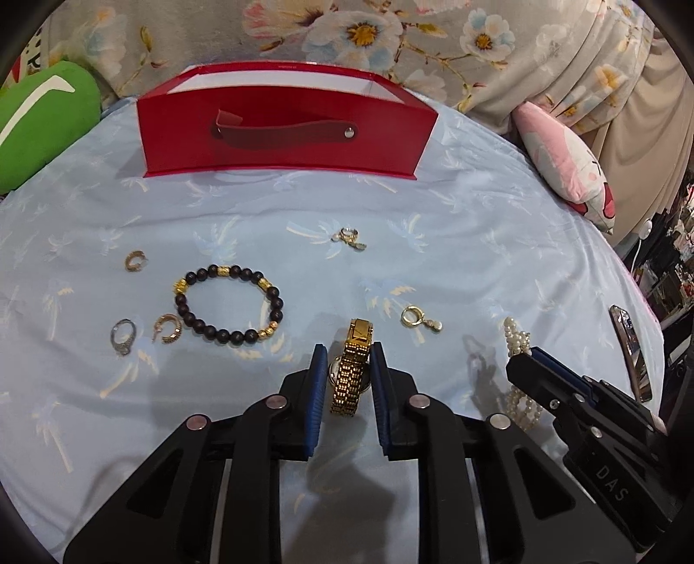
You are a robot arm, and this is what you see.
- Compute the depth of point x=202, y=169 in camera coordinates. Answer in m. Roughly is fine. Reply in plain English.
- Maybe 0.24 metres.
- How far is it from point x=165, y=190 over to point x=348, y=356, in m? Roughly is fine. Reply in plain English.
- The distance is about 0.23 metres.
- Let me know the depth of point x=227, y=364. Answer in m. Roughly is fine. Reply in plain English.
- About 0.13 metres.
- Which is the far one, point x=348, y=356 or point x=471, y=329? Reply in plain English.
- Point x=471, y=329 is more distant.
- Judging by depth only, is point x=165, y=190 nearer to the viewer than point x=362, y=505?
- no
